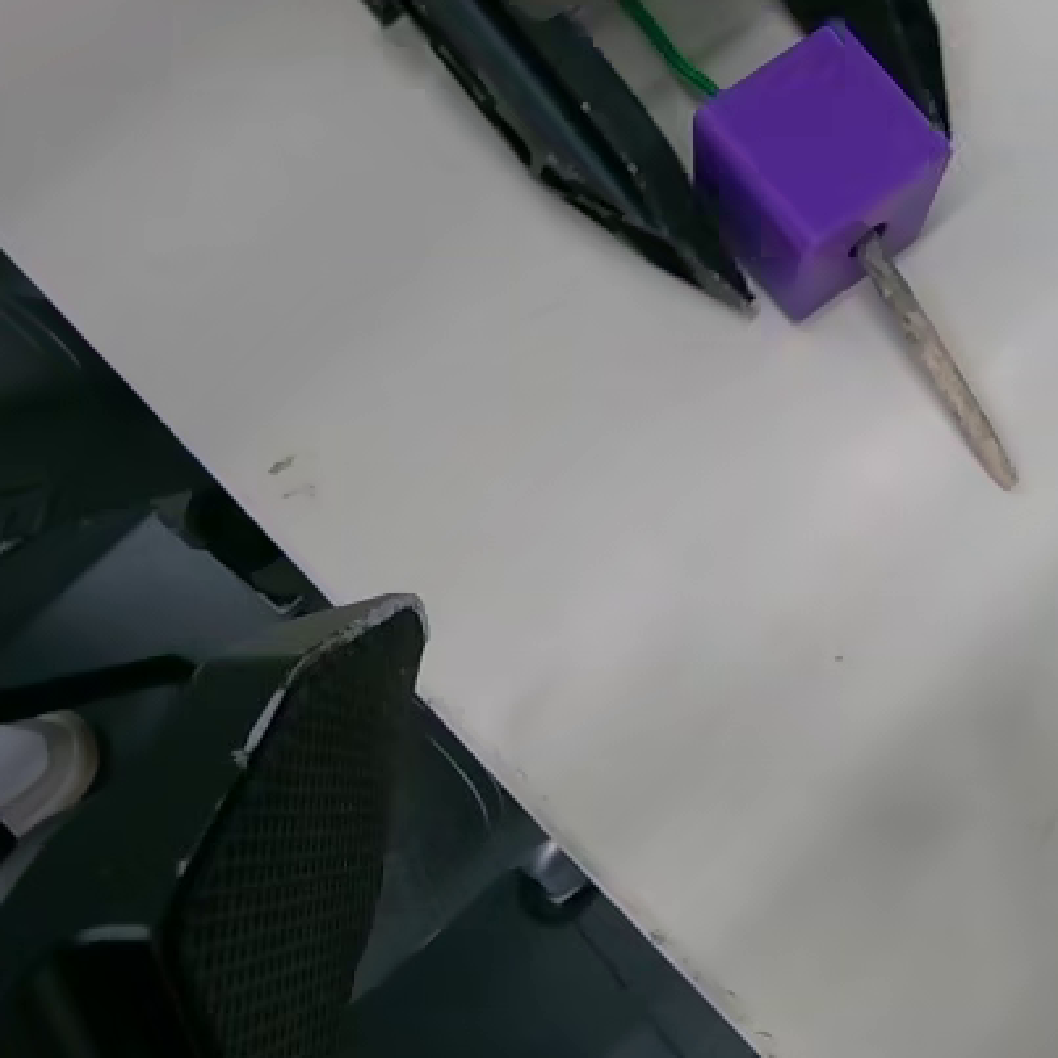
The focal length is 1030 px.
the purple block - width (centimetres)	3.5
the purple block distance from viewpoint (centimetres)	15.8
